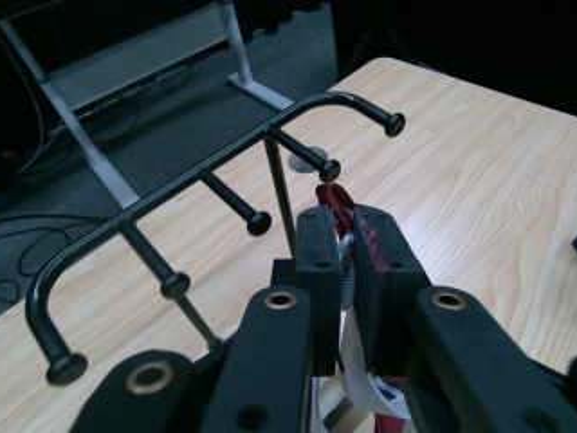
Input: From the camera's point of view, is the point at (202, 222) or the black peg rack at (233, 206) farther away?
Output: The point at (202, 222).
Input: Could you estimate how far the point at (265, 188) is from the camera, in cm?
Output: About 45.7 cm.
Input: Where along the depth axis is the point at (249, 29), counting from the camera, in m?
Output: About 2.152 m.
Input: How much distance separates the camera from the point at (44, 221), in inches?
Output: About 57.9 in.
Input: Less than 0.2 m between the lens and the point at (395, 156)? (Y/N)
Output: N.
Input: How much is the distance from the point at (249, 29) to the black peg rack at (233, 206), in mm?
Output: About 2232 mm.
